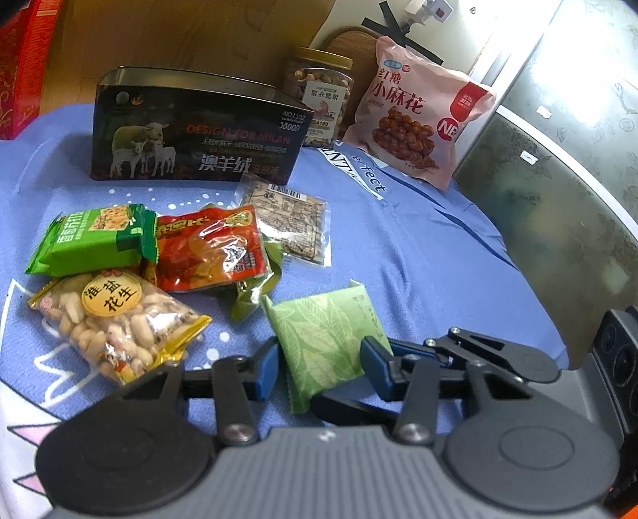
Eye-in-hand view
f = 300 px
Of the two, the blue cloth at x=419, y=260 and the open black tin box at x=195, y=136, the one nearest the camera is the open black tin box.
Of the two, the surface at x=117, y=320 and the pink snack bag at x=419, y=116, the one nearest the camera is the surface at x=117, y=320.
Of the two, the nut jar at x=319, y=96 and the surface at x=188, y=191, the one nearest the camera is the surface at x=188, y=191.
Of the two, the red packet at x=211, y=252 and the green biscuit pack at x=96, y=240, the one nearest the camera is the green biscuit pack.
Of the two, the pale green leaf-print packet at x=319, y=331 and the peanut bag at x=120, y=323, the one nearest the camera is the peanut bag.
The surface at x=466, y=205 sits 0.506 meters from the camera.
